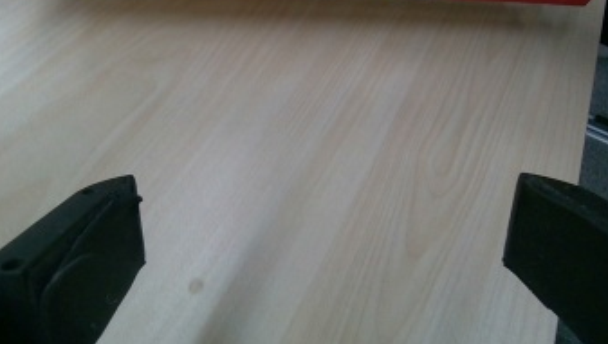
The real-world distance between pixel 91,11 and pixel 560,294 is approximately 0.26 m.
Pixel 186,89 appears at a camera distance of 0.21 m.
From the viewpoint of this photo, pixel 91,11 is 0.23 m away.
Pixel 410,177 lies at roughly 0.21 m from the camera.
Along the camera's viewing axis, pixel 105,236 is 0.07 m out.
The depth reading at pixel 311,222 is 0.19 m.
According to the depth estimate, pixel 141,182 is 0.18 m from the camera.
